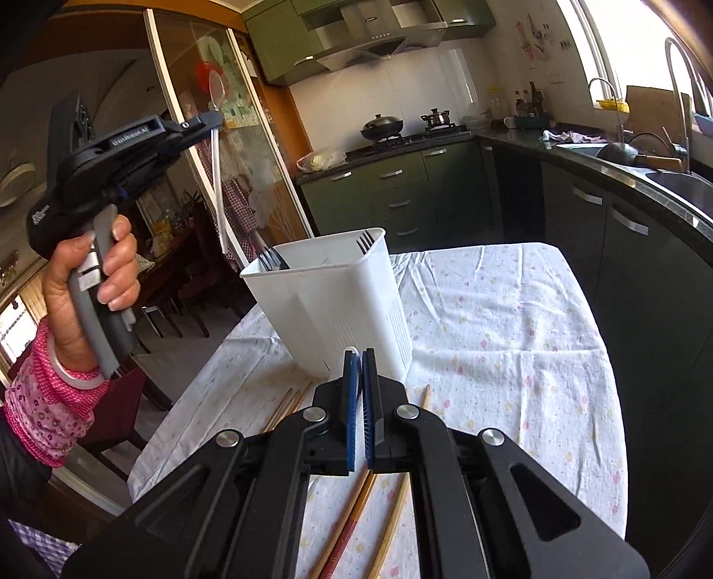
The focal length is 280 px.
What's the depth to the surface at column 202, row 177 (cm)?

~97.1 cm

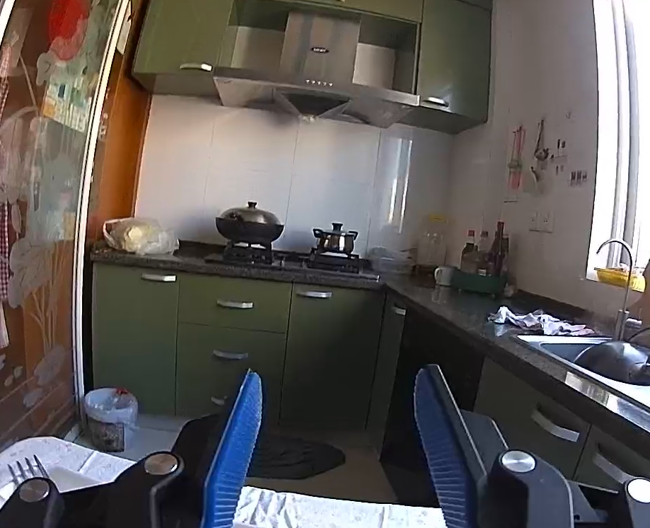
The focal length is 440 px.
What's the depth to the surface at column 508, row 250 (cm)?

~183.8 cm

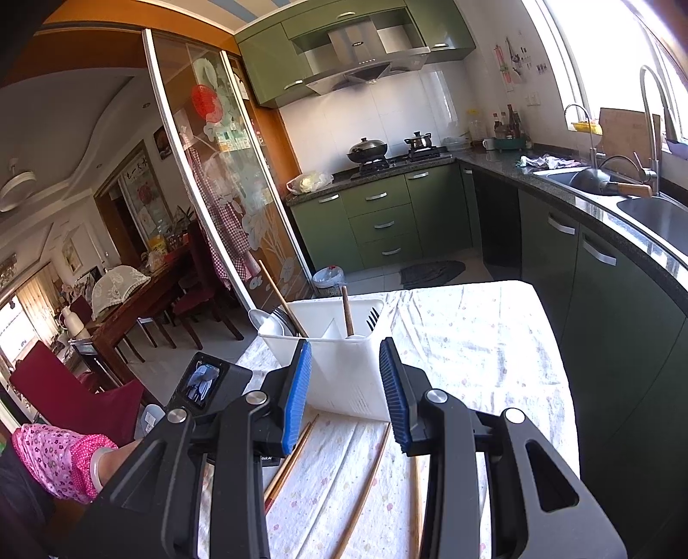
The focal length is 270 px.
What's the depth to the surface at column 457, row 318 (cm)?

~42.5 cm

